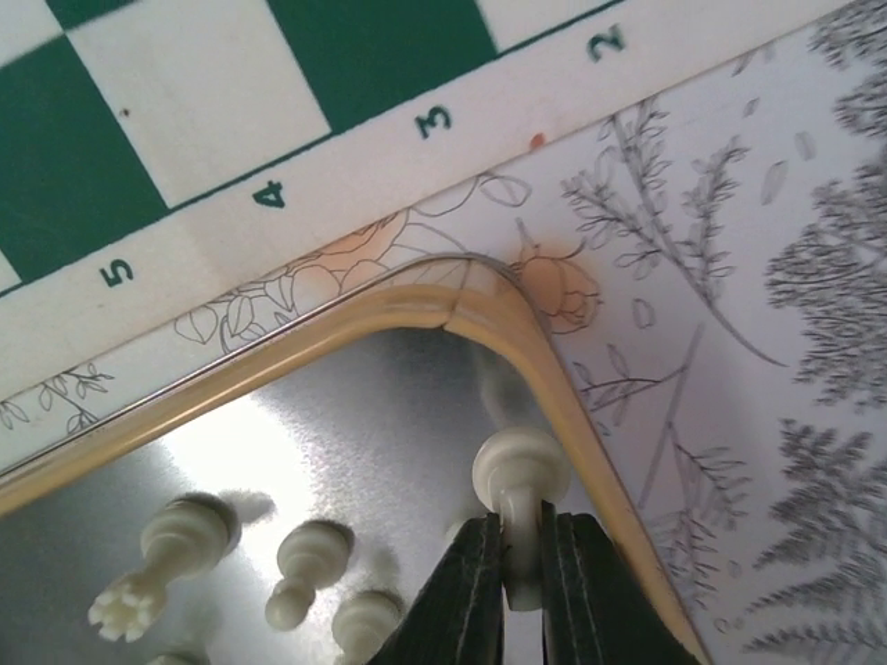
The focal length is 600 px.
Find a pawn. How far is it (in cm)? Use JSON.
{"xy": [316, 547], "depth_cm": 13.8}
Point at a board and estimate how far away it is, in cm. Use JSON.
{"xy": [144, 121], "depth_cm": 11.7}
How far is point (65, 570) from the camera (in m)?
0.14
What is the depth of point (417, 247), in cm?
12.7
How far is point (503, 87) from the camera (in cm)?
11.9
